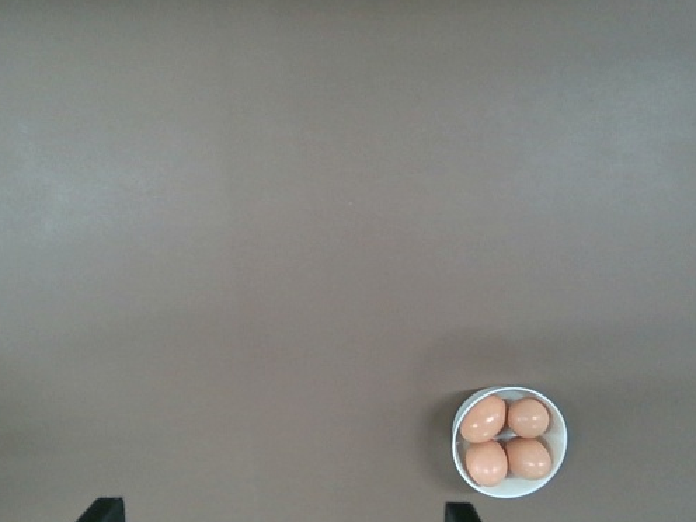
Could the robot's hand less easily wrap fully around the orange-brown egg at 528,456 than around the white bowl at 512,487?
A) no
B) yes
A

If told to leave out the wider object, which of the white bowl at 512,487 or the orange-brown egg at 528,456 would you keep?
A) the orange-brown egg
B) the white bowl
A

